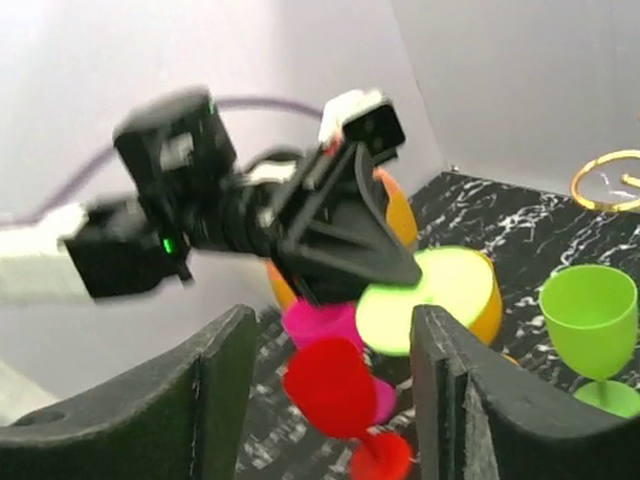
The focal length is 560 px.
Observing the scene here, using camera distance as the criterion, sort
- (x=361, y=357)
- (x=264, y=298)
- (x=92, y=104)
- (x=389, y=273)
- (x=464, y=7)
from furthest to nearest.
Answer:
1. (x=264, y=298)
2. (x=464, y=7)
3. (x=92, y=104)
4. (x=361, y=357)
5. (x=389, y=273)

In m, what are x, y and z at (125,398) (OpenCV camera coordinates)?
(-0.028, 0.023, 0.083)

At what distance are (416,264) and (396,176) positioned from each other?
0.824 meters

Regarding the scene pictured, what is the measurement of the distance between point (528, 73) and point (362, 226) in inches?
25.56

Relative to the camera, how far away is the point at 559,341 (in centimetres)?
48.8

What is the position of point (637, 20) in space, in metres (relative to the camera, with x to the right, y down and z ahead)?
(0.401, -0.277, 0.675)

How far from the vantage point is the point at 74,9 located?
756mm

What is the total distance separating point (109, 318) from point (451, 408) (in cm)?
87.4

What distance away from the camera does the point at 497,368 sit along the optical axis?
0.093 m

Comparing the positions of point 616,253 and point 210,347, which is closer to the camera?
point 210,347

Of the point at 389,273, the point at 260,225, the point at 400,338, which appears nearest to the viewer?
the point at 400,338

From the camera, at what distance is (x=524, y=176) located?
0.982m

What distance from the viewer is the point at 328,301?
1.143 feet

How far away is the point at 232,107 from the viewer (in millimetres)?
899

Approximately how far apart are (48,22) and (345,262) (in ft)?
2.066

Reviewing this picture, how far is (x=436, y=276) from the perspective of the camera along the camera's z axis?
11.53 inches

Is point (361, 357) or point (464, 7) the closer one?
point (361, 357)

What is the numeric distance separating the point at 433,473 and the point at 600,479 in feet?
0.223

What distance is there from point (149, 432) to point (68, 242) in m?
0.374

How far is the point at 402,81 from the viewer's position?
105.8 centimetres

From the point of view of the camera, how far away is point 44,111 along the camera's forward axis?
769 millimetres

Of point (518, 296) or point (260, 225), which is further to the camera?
point (518, 296)

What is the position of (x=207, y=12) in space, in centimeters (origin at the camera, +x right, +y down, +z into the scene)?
(-16.5, -33.7, 84.3)
